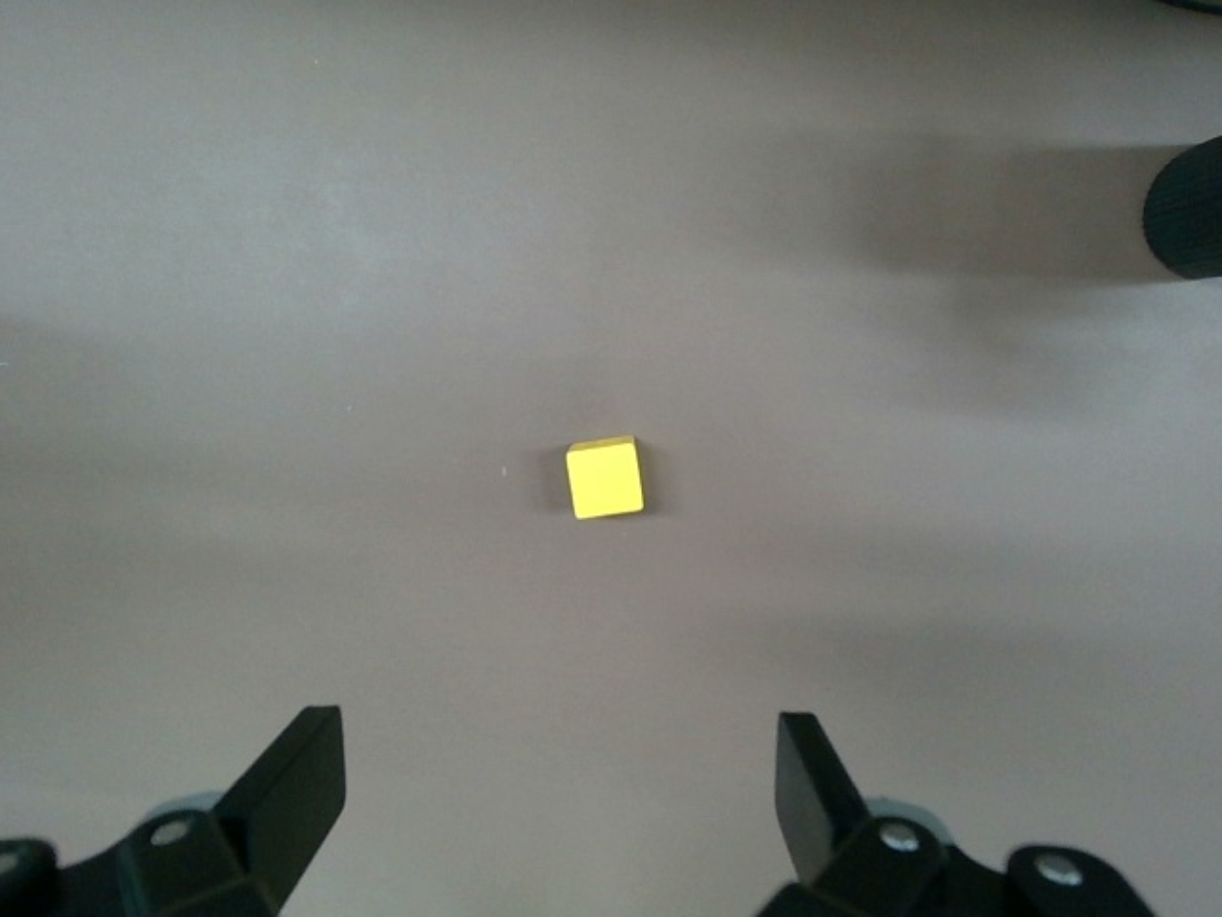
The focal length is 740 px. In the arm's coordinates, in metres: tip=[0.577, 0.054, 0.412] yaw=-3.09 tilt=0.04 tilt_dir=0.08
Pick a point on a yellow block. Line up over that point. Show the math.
Yellow block: at (606, 478)
Spot straight below the gripper: (617, 486)
Gap right in the image ≈ -0.009 m
Gap up in the image ≈ 0.005 m
Image right, in the arm's axes = (cos(yaw), sin(yaw)) = (cos(-3.09), sin(-3.09)) = (-0.999, -0.052)
Image up, in the arm's axes = (-sin(yaw), cos(yaw)) = (0.052, -0.999)
Move = gap right × image right + gap up × image up = -0.009 × (-0.999, -0.052) + 0.005 × (0.052, -0.999) = (0.009, -0.005) m
New position = tip + move = (0.577, 0.054) + (0.009, -0.005) = (0.586, 0.049) m
Distance to move = √(0.009² + (-0.005)²) = 0.010 m
Lined up before moving (within 0.02 m)? 0.010 < 0.02, so yes
